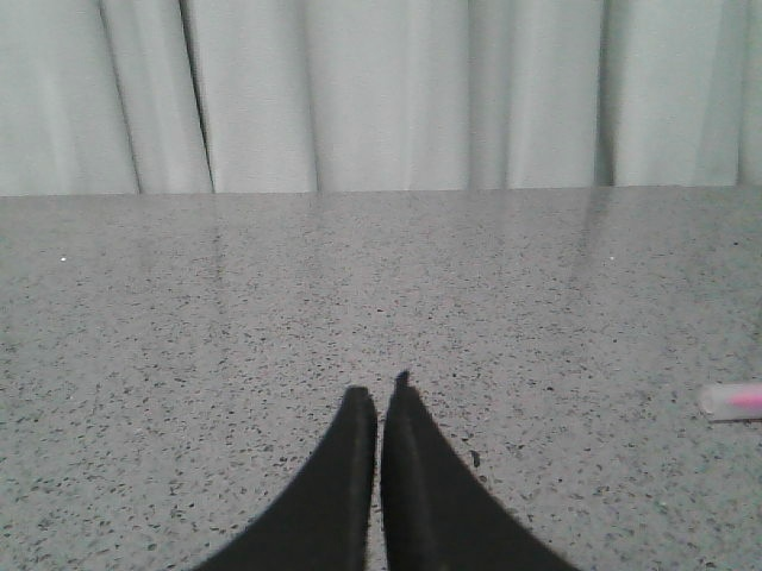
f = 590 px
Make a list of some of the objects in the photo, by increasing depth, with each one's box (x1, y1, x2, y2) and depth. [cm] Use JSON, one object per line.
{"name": "pink white cylindrical object", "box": [699, 383, 762, 421], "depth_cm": 26.0}
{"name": "white curtain", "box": [0, 0, 762, 195], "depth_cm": 56.7}

